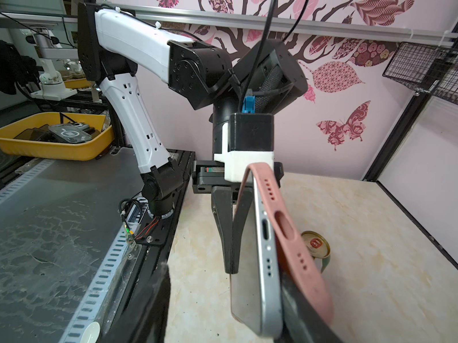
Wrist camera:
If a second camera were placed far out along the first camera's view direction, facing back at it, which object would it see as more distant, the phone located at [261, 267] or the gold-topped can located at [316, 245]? The phone
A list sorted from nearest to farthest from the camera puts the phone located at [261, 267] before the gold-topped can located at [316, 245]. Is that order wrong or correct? Correct
